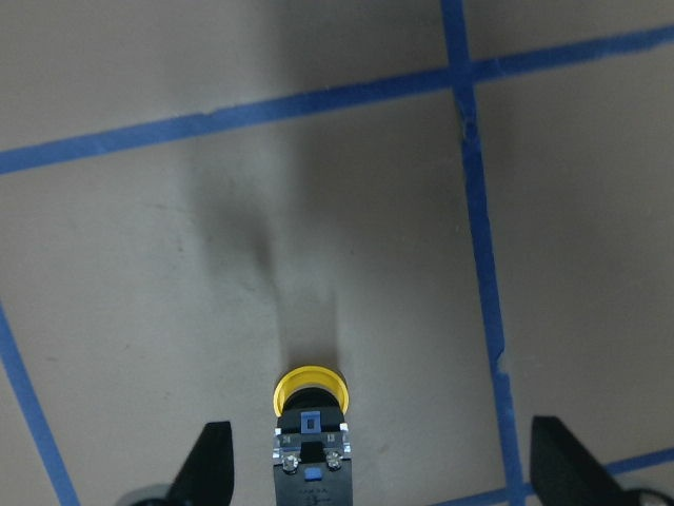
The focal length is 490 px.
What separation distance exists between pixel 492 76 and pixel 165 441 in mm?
257

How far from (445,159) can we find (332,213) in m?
0.062

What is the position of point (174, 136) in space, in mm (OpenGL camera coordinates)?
(-80, 54, -231)

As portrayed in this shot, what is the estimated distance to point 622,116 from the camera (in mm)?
244

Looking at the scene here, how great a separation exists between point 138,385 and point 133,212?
0.094 metres

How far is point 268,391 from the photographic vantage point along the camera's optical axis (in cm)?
27.0

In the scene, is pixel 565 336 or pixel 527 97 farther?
pixel 565 336

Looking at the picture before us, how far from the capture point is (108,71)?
22.1 centimetres

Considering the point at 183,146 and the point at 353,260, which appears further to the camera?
the point at 353,260

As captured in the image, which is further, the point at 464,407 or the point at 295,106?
the point at 464,407

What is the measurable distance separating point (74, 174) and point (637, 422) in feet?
1.111

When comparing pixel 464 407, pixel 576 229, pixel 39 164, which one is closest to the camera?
pixel 39 164

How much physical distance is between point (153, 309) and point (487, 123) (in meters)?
0.192

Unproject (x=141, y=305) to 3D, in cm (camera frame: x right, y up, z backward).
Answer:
(-10.4, -2.7, -25.2)

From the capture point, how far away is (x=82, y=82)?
0.221 meters

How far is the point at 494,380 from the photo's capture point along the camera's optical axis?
0.279 meters

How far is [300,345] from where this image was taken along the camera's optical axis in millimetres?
264

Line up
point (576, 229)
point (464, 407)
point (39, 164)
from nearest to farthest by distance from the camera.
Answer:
point (39, 164)
point (576, 229)
point (464, 407)

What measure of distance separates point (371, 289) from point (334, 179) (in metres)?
0.061

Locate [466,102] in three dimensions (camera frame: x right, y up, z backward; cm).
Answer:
(5.8, 7.2, -23.7)

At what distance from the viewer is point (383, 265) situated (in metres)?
0.256

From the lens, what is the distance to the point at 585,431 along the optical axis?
11.53 inches

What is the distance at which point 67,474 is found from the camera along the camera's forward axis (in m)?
0.274
